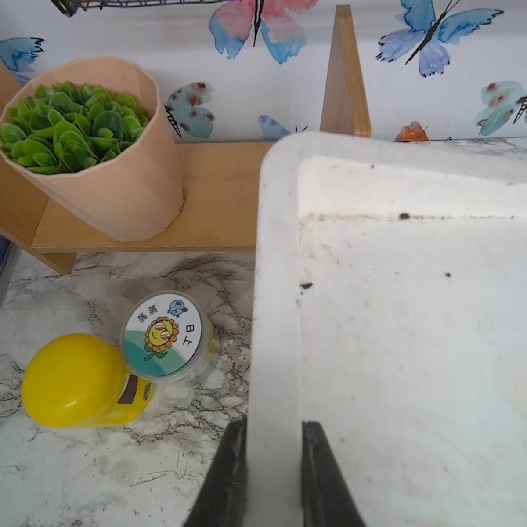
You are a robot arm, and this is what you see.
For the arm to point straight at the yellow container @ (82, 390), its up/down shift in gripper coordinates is 10 cm down.
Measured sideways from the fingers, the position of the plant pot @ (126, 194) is 12 cm left.
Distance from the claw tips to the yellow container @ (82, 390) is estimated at 21 cm.
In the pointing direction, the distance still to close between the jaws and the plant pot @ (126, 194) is 19 cm.
